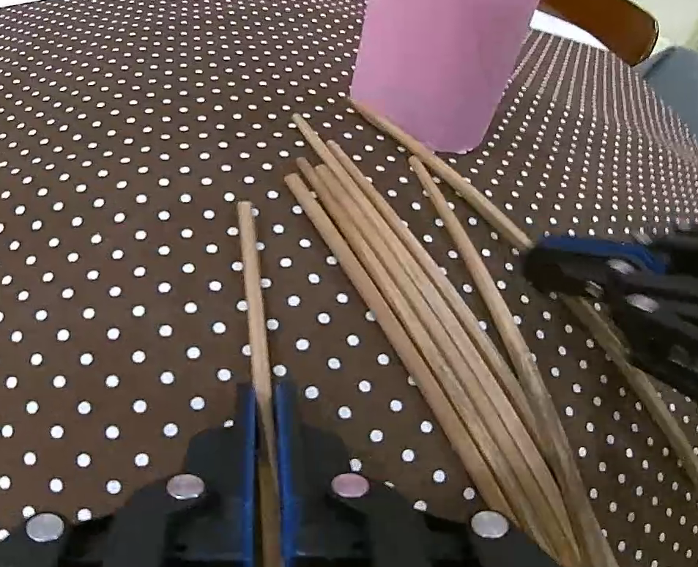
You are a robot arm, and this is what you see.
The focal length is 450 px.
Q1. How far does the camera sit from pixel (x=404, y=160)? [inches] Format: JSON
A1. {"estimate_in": 8.3}

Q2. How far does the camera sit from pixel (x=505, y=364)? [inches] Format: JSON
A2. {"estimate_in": 6.0}

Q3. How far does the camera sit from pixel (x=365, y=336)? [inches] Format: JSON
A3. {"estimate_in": 5.9}

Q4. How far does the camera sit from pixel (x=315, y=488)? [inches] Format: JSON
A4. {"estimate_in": 3.0}

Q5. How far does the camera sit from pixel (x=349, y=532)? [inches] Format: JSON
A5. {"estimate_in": 2.7}

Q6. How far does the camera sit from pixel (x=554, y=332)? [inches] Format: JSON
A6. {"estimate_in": 6.8}

